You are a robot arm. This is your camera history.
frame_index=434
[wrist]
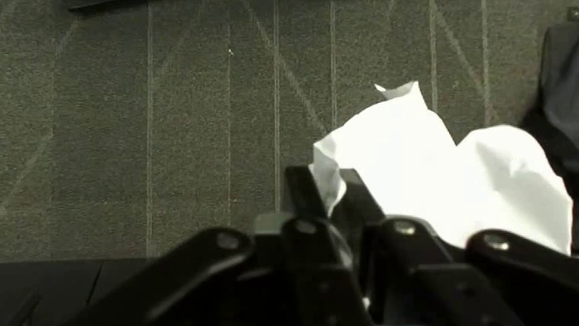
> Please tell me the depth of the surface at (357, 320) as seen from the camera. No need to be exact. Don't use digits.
Nine centimetres.
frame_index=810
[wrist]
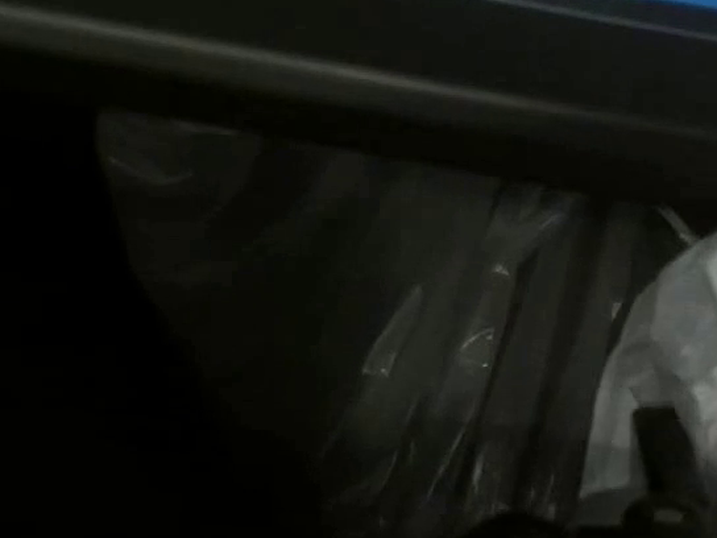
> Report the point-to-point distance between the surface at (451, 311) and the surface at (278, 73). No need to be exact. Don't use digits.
Thirty-four centimetres.
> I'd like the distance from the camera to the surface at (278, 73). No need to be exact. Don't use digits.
Fifteen centimetres.
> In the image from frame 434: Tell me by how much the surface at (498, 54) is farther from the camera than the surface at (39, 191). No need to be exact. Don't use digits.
Twenty-three centimetres.
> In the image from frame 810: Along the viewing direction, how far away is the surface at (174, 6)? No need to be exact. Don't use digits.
Fifteen centimetres.
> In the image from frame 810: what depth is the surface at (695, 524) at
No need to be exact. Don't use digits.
Twelve centimetres.
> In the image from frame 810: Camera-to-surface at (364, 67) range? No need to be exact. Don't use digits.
Fifteen centimetres.
